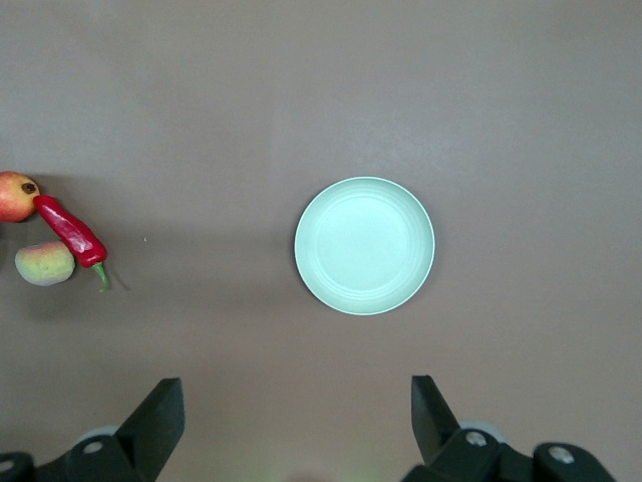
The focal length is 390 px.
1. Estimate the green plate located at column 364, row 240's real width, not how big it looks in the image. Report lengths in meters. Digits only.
0.221
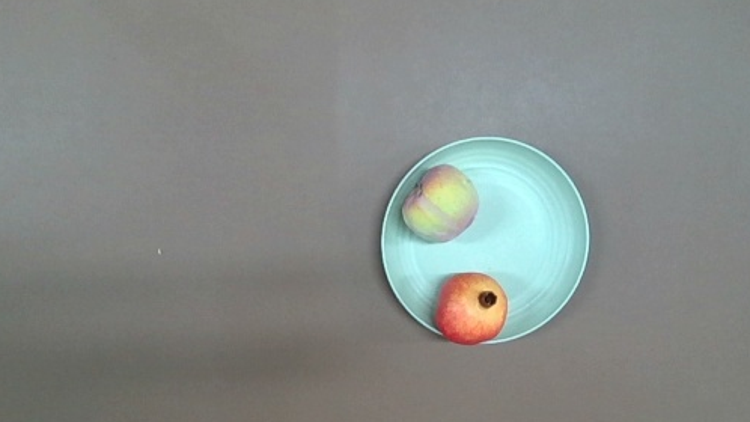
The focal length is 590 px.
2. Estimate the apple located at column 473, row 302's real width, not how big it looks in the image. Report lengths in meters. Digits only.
0.073
